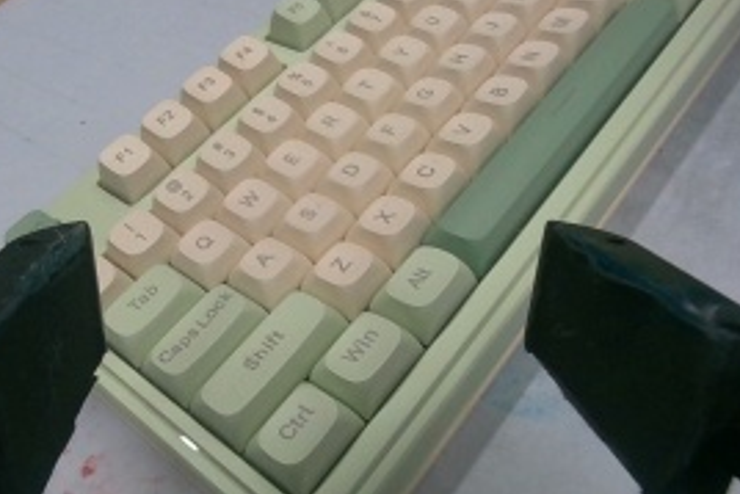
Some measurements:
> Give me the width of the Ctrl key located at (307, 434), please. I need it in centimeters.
2.1 cm
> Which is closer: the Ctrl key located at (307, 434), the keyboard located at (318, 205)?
the Ctrl key
